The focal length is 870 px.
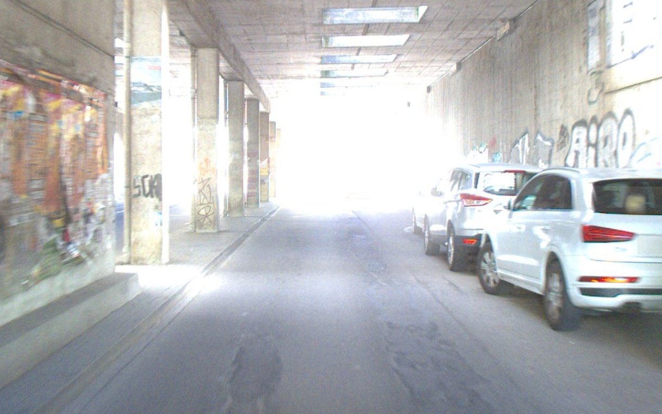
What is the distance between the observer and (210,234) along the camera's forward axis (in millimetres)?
19838

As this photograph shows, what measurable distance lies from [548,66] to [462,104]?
10769 mm

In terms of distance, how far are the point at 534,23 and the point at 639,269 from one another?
40.1 feet

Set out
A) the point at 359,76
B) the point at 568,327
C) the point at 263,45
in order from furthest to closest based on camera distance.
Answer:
1. the point at 359,76
2. the point at 263,45
3. the point at 568,327

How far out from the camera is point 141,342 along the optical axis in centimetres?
788

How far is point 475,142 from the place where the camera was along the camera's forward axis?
26.5 m

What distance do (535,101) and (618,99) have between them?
17.3ft

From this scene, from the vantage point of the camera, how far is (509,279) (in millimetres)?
10650

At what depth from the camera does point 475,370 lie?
692 centimetres

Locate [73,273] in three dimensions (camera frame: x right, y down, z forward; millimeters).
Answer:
(-2421, 591, 8118)

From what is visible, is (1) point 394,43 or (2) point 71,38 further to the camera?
(1) point 394,43

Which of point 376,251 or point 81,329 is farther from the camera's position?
point 376,251

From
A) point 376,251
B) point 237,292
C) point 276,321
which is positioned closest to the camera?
point 276,321

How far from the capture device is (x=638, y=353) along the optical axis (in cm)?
768

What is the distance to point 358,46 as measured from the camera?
974 inches

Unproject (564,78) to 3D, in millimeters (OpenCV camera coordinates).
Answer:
(4569, -2405, 17026)

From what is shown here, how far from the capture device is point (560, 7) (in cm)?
1717

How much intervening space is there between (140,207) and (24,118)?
21.6 ft

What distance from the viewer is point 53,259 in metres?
7.49

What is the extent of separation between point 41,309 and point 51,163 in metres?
1.18

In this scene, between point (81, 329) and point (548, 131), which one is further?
point (548, 131)

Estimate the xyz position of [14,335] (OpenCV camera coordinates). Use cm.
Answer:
(-221, 86, 604)

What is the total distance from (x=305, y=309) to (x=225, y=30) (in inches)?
497
